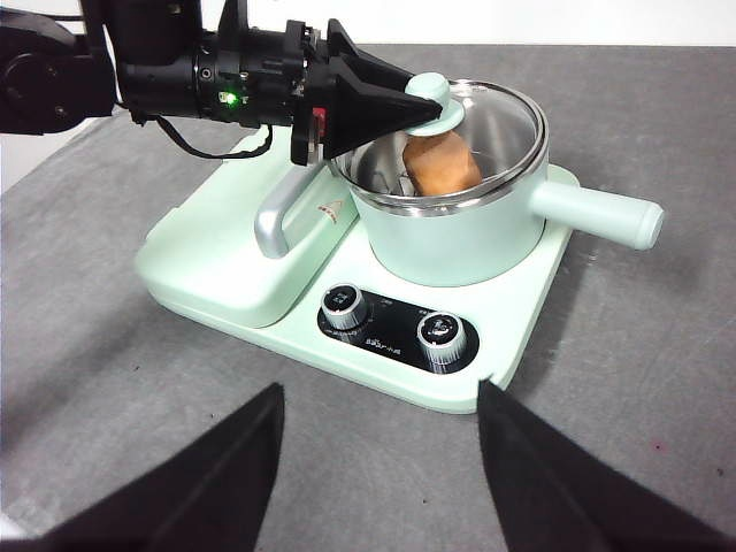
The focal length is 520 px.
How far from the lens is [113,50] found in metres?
0.307

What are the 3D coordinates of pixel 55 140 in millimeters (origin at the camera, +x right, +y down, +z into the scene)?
(-523, -217, 847)

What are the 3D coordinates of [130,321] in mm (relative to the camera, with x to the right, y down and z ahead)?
(-257, 49, 543)

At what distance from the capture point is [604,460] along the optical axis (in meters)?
0.349

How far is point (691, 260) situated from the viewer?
436mm

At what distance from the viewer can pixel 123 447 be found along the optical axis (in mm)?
443

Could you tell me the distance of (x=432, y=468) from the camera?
372 mm

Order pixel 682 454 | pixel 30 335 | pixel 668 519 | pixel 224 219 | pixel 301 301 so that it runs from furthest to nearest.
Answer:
pixel 30 335 → pixel 224 219 → pixel 301 301 → pixel 682 454 → pixel 668 519

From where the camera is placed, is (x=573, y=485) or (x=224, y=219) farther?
(x=224, y=219)

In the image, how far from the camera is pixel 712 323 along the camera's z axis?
0.395 meters

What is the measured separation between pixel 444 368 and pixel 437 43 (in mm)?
602

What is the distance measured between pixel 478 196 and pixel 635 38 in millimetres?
482

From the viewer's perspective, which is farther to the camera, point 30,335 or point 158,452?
point 30,335

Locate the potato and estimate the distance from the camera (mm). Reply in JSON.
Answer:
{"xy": [442, 162], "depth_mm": 384}

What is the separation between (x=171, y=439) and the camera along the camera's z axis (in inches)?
17.23

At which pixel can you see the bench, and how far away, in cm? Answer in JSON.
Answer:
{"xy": [644, 380], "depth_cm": 37.9}

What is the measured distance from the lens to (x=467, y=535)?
33.9 centimetres

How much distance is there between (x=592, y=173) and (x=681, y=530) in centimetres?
51.7

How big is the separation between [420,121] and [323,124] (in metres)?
0.069
